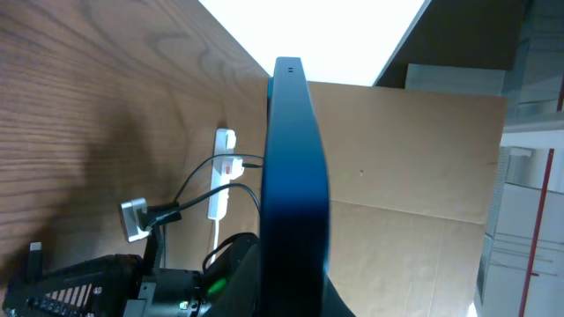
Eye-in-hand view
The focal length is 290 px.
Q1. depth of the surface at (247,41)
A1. 683 mm

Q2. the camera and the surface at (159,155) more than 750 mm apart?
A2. Nope

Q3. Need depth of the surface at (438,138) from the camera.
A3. 910 mm

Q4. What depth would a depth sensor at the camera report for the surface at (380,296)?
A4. 983 mm

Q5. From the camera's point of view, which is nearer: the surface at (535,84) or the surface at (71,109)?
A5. The surface at (71,109)

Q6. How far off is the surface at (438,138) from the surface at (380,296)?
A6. 568 mm

